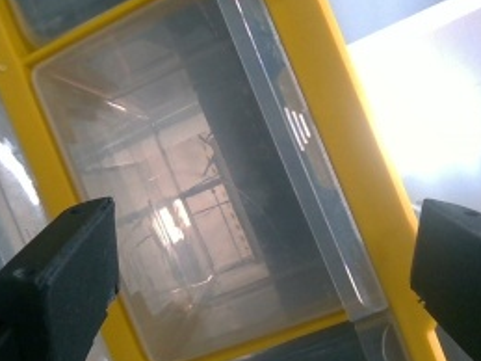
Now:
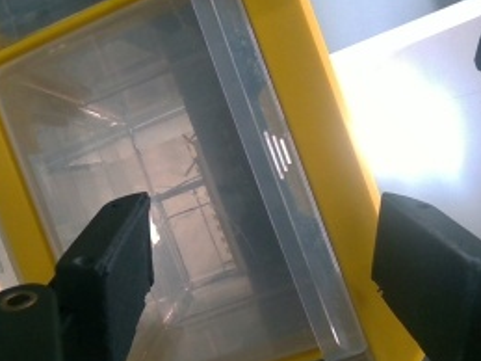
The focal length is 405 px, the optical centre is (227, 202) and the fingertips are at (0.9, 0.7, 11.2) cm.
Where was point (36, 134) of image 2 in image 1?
[72, 128]
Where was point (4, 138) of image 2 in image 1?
[47, 131]
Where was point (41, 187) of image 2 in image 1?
[83, 181]
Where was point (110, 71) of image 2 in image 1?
[131, 68]
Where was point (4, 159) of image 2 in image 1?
[49, 152]
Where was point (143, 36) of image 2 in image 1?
[158, 35]
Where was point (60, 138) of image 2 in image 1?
[93, 132]
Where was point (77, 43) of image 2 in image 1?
[103, 42]
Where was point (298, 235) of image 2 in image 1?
[319, 202]
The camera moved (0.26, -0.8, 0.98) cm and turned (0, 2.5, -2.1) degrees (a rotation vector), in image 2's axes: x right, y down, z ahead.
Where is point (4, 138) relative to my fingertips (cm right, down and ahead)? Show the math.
In image 1: (47, 131)
Lens distortion: small
With the camera's turn undone = (47, 131) rotated by (0, -2.5, 2.1) degrees = (28, 123)
Shift in x = 28 − 4 = 24 px
Pixels from centre = 28 − 227 = -199 px
Depth = (focal length × move right − pixels from centre × move ahead) ÷ shift = (405 × 0.26 − (-199) × 0.98) ÷ 24 = (105.3 − (-195.02)) ÷ 24 = 300.32 ÷ 24 = 12.5 cm
Right of the camera = (x − centre x) × depth ÷ focal length = (4 − 227) × 12.5 ÷ 405 = -6.9 cm
Down from the camera = (y − centre y) × depth ÷ focal length = (138 − 202) × 12.5 ÷ 405 = -2.0 cm
Offset = (right, down, depth) − fingertips = (-6.9, -2.0, 12.5) − (0.9, 0.7, 11.2) = (-7.8, -2.7, 1.3) cm
Would the fingertips close on that exact spot? no
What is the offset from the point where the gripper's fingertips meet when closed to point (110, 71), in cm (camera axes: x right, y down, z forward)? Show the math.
In image 1: (131, 68)
Lens distortion: small
With the camera's turn undone = (131, 68) rotated by (0, -2.5, 2.1) degrees = (117, 63)
Shift in y = 63 − 71 = -8 px, too small to triangulate
Estimated depth ≈ 12.8 cm
Right of the camera = (x − centre x) × depth ÷ focal length = (110 − 227) × 12.8 ÷ 405 = -3.7 cm
Down from the camera = (y − centre y) × depth ÷ focal length = (71 − 202) × 12.8 ÷ 405 = -4.1 cm
Offset = (right, down, depth) − fingertips = (-3.7, -4.1, 12.8) − (0.9, 0.7, 11.2) = (-4.6, -4.8, 1.6) cm
Would the fingertips close on that exact spot? no
